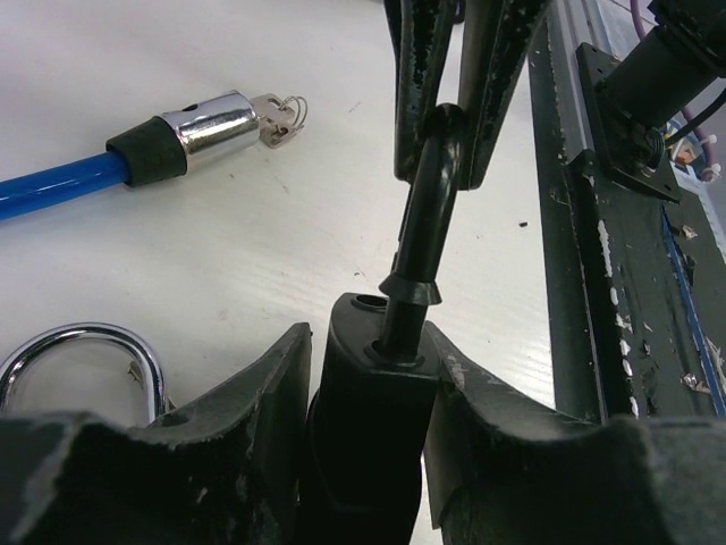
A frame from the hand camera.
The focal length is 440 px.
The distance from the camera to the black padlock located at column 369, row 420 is 0.089 m.
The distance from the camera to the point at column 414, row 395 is 0.089 m.
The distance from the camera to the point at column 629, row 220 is 0.306 m.
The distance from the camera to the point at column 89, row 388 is 0.137 m.
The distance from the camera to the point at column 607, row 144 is 0.334 m.
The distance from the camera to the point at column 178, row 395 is 0.145 m.
